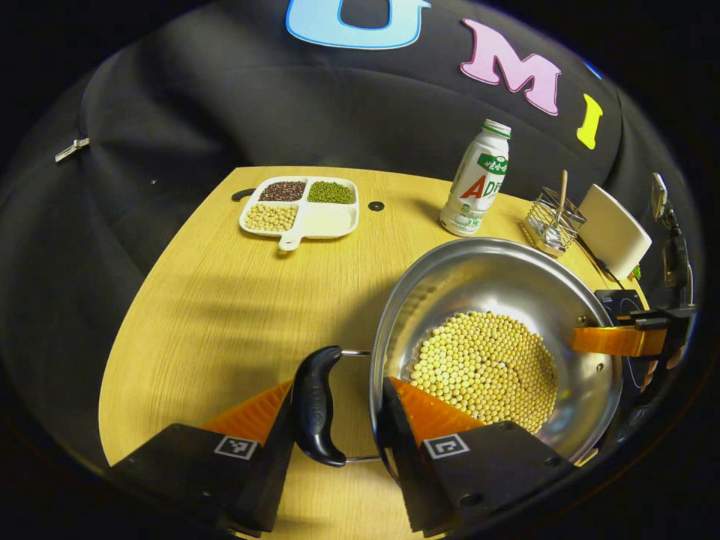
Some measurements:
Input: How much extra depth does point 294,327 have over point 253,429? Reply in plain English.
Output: It's 13.5 cm deeper.
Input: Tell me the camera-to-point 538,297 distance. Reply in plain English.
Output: The camera is 22.9 cm from point 538,297.
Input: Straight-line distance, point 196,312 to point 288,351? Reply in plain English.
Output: Looks like 10.6 cm.
